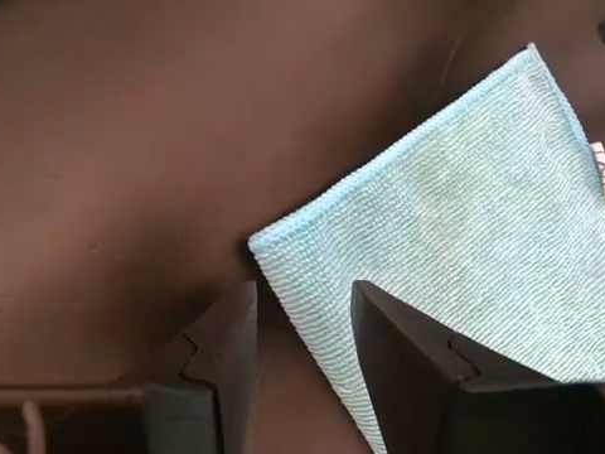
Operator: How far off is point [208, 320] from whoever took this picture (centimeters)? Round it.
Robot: 8 cm
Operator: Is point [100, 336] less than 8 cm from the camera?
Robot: No
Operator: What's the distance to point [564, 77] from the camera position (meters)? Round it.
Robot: 0.19 m
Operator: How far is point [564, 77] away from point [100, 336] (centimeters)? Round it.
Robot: 21 cm
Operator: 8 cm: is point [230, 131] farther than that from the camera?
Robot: Yes
